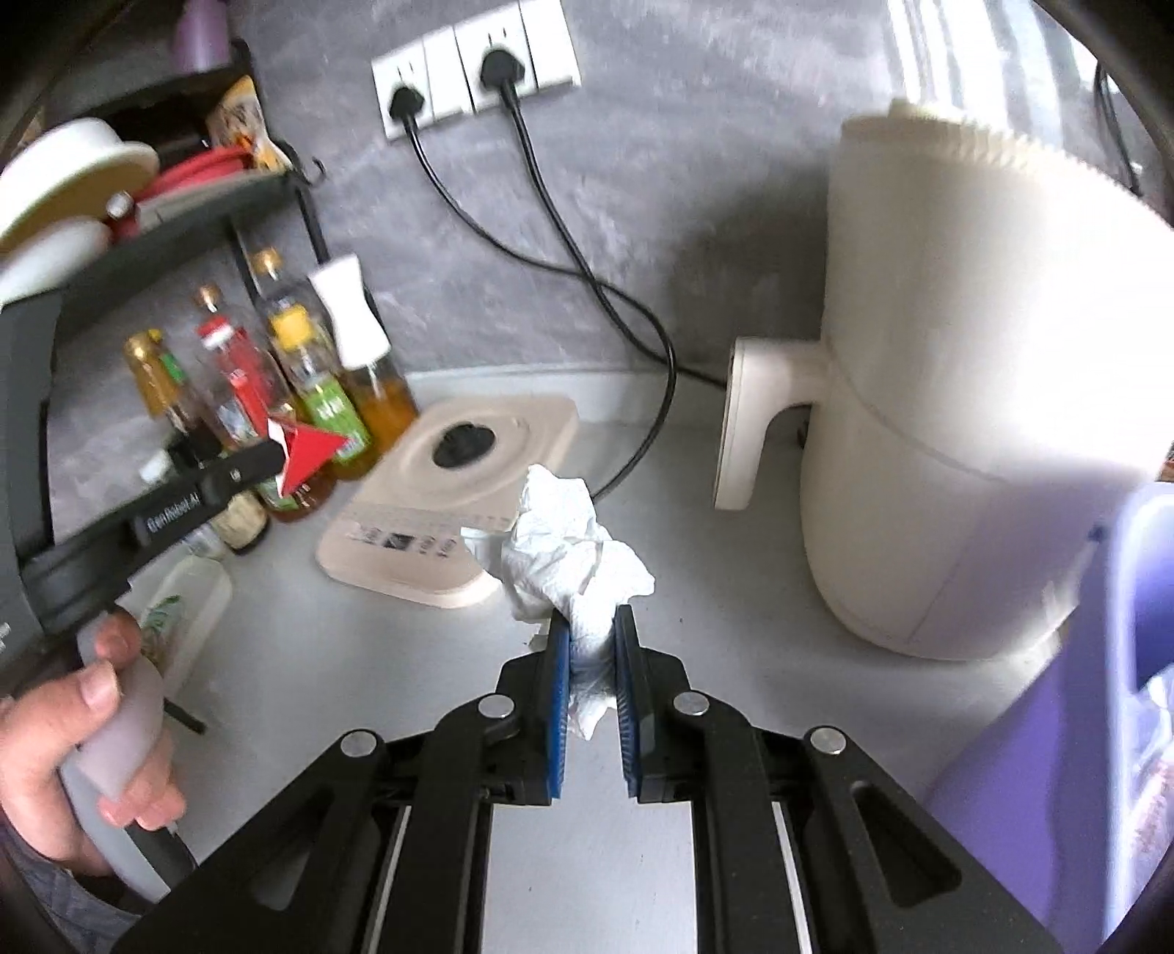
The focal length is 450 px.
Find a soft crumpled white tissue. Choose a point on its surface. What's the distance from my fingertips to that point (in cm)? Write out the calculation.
Where the fingertips would meet: at (590, 627), depth ~ 12.9 cm
Soft crumpled white tissue: at (572, 558), depth ~ 11.8 cm
Ahead = object depth - fingertip depth = 11.8 - 12.9 = -1.1 cm
Right of the fingertips ~ -0.5 cm
Down from the fingertips ~ -2.2 cm
Total distance = sqrt(ahead**2 + right**2 + down**2) = sqrt((-1.1)**2 + (-0.5)**2 + (-2.2)**2) = 2.5 cm
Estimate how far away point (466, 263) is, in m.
0.35
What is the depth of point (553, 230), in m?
0.32
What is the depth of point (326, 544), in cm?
31.5
